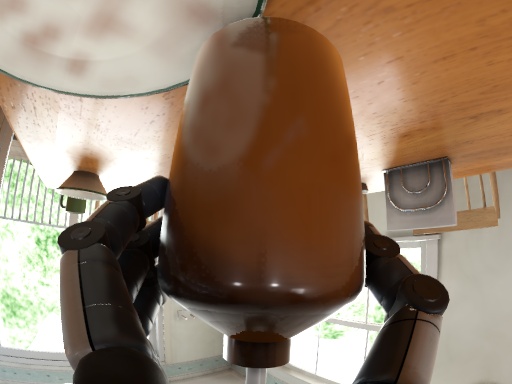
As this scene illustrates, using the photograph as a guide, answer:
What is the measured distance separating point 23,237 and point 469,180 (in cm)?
617.1

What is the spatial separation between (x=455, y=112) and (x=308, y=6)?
0.785 feet

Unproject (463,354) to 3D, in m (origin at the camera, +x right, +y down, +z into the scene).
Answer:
(1.082, 0.848, 0.844)

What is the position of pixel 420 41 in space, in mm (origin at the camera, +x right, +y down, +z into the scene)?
(133, -122, 154)

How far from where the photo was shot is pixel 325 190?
0.085 m

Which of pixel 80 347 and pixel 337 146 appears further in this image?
pixel 337 146

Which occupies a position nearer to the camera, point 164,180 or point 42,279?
point 164,180

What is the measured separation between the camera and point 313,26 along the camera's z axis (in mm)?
161

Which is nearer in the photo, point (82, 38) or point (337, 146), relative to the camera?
point (337, 146)

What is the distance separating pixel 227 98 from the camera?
95 millimetres

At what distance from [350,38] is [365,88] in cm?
7.7

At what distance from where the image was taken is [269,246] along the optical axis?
7.5 centimetres

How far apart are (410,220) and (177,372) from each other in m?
2.456

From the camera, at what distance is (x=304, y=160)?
0.279ft

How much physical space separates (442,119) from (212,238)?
0.339 m

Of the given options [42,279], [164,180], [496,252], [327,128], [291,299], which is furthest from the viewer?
[42,279]

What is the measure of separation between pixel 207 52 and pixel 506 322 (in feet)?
5.106

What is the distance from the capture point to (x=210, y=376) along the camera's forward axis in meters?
2.076

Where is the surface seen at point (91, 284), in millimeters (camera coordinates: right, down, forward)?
(-38, 21, 49)

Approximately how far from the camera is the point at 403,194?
1.514 feet

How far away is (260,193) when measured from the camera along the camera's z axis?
0.080 meters

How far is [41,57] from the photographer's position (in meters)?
0.150

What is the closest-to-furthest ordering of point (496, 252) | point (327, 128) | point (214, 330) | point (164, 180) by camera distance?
point (327, 128), point (164, 180), point (496, 252), point (214, 330)
